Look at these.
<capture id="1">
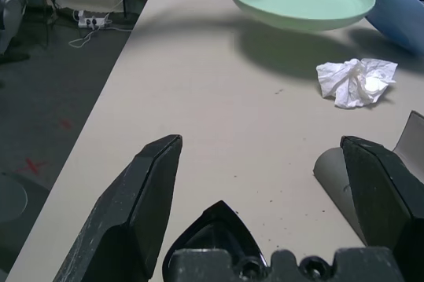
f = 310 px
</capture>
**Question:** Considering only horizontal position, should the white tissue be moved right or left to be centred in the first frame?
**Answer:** left

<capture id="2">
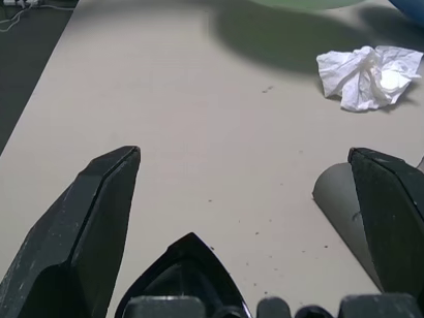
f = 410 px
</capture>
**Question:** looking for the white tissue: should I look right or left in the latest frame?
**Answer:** right

